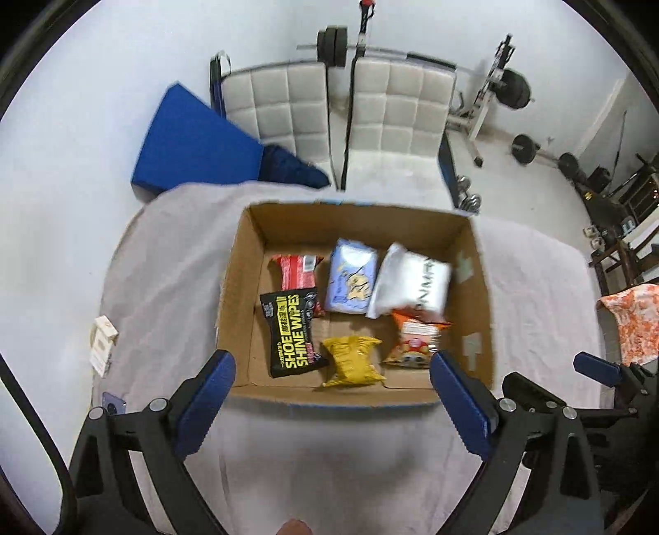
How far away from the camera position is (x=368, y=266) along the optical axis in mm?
372

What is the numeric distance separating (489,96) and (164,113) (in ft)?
6.51

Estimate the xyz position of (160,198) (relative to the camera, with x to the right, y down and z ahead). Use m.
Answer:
(-0.371, -0.177, 0.440)

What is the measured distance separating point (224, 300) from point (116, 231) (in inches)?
14.68

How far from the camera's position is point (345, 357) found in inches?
12.07

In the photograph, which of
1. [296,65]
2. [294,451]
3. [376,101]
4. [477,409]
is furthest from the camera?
[376,101]

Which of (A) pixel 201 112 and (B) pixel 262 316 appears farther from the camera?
(A) pixel 201 112

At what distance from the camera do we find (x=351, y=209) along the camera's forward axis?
335 mm

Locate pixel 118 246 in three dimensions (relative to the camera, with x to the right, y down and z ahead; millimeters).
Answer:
(-457, -71, 399)

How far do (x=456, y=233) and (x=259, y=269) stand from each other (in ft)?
1.06

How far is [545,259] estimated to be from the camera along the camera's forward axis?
417 millimetres

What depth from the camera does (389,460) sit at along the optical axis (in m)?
0.29

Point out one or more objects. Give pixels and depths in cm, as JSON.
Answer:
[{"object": "blue mat", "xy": [193, 144], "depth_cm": 51.8}, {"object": "cardboard box", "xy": [237, 296], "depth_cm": 31.9}, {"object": "orange snack bag", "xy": [414, 339], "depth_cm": 31.0}, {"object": "red pack", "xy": [297, 273], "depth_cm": 36.8}, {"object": "yellow packet", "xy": [352, 360], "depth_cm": 30.4}, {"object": "light-blue tissue pack", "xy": [350, 276], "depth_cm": 36.0}]

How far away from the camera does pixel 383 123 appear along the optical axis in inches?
32.87

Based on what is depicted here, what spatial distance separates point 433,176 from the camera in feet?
2.97

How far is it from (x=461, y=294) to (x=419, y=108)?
0.80 metres

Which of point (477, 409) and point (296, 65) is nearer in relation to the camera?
point (477, 409)

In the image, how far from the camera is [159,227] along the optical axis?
41.3cm
